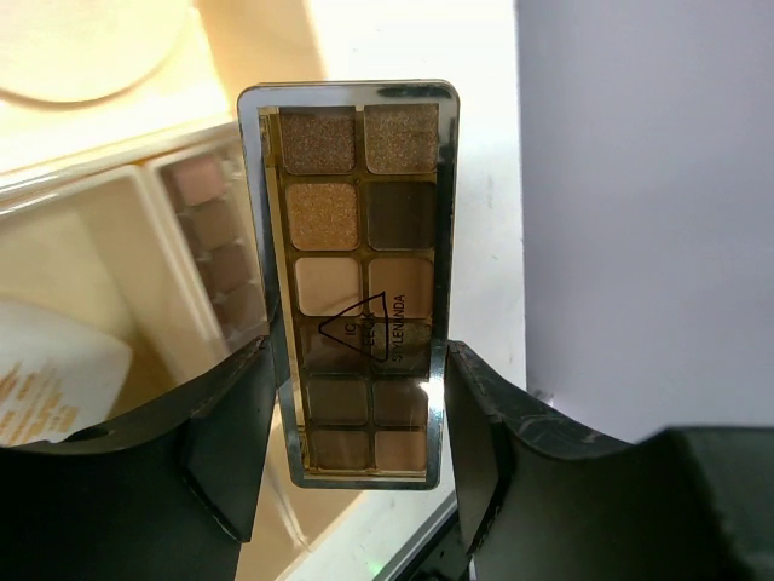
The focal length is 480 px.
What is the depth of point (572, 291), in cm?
49.8
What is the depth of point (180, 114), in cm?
19.6
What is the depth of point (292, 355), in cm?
14.2
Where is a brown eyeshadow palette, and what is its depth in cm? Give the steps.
Position in the image: (351, 230)
Opposite edges: (265, 285), (449, 285)
Apparent size = 449 − 265 = 184 px
Actual size ≈ 5.1 cm
Distance from the camera = focal length × actual size ÷ apparent size = 480 × 5.1 ÷ 184 = 13.3 cm
